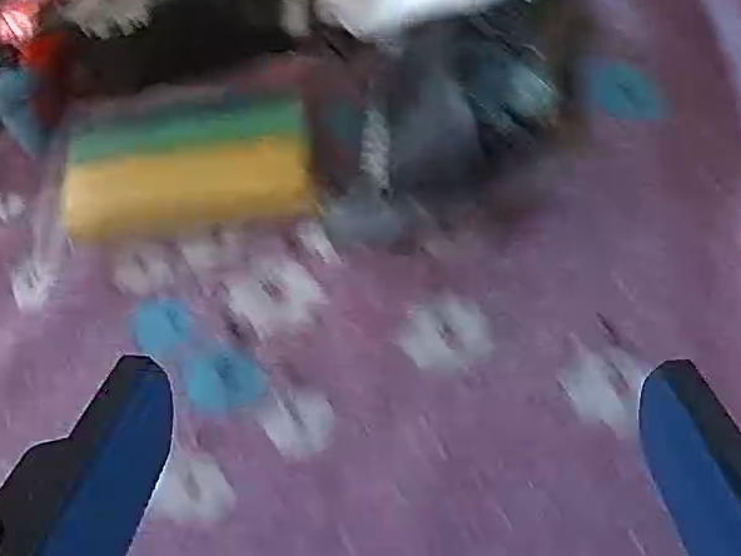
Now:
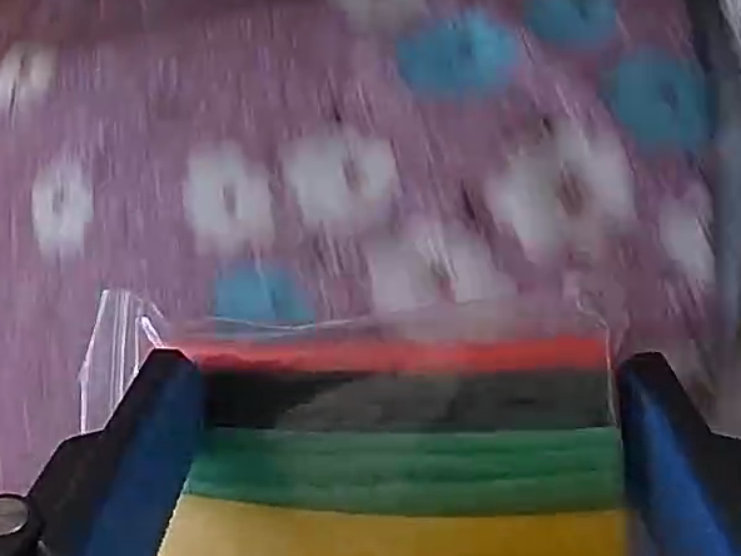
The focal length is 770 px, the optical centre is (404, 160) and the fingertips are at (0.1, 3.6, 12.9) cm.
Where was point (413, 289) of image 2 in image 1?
[258, 301]
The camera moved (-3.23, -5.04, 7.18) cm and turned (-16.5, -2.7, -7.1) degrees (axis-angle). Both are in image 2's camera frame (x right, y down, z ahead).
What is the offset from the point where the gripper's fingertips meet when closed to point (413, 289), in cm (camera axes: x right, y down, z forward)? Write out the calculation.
In image 1: (258, 301)
Lens distortion: small
With the camera's turn undone = (258, 301) rotated by (16.5, 2.7, 7.1) degrees = (294, 61)
Disparity in y = 61 - 289 = -228 px
Pixels from centre = 61 - 160 = -99 px
Depth = (focal length * move down - pixels from centre * move ahead) / disparity = (770 * (-5.04) - (-99) * 7.18) / (-228) = (-3880.8 - (-710.82)) / (-228) = -3169.98 / (-228) = 13.9 cm
Right of the camera = (x - centre x) * depth / focal length = (413 - 404) * 13.9 / 770 = 0.2 cm
Down from the camera = (y - centre y) * depth / focal length = (289 - 160) * 13.9 / 770 = 2.3 cm
Offset = (right, down, depth) - fingertips = (0.2, 2.3, 13.9) - (0.1, 3.6, 12.9) = (0.1, -1.3, 1.0) cm
Between the fingers? maybe
